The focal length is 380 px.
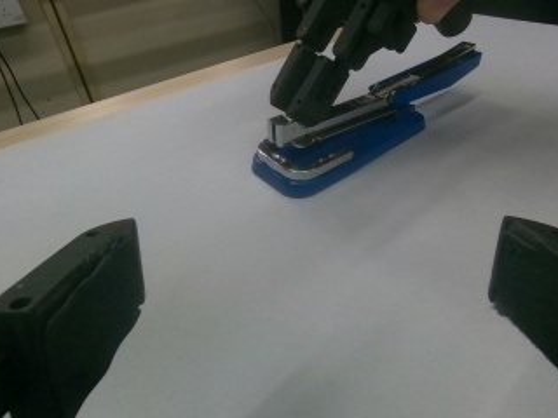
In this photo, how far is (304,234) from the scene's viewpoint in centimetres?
21.0

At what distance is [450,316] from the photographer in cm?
16.5

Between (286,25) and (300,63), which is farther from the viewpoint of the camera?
(286,25)

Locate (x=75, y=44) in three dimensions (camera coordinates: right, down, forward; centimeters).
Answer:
(-67.8, -55.0, 125.3)

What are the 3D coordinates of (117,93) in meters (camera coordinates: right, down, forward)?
(-0.601, -0.432, 1.404)

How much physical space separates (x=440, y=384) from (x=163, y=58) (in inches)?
61.10

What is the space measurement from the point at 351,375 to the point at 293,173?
0.122 m

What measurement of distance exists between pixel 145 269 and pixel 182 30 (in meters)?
1.478

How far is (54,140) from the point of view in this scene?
12.55 inches

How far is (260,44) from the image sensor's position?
66.52 inches

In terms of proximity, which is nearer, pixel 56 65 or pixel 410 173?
pixel 410 173

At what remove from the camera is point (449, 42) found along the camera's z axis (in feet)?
1.457

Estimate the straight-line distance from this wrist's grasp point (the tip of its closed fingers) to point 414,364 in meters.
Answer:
0.078

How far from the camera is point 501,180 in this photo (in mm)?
237

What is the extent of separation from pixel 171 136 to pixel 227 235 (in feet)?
0.446

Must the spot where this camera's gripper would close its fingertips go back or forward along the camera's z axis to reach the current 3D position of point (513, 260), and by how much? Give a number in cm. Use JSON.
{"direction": "back", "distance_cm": 3.2}

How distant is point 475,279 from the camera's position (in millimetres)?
178

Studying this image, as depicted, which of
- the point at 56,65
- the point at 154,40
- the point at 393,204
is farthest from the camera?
the point at 154,40

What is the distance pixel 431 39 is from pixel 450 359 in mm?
425

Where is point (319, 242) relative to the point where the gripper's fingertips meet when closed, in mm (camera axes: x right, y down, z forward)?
(13, 11, 90)

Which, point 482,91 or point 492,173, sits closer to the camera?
point 492,173

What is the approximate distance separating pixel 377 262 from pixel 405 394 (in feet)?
0.218

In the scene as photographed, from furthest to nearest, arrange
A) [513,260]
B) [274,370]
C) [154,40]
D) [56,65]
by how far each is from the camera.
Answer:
[154,40]
[56,65]
[274,370]
[513,260]

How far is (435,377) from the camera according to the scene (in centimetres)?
14.4

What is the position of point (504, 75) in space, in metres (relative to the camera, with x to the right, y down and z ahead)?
(0.216, -0.128, 0.360)

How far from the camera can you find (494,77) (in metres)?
0.359

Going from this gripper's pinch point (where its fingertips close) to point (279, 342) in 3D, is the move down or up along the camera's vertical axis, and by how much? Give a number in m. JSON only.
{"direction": "down", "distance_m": 0.049}
